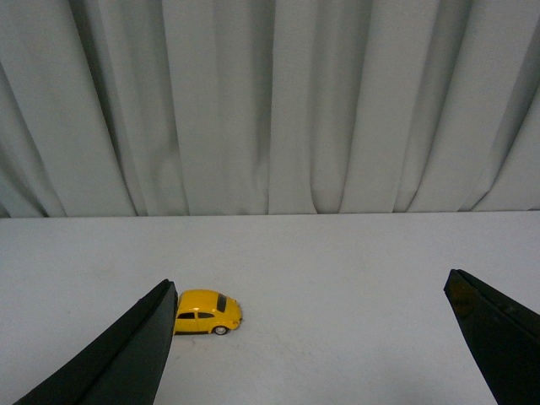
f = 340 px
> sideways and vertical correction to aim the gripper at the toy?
3 in to the left, 9 in down
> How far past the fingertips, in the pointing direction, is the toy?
7 in
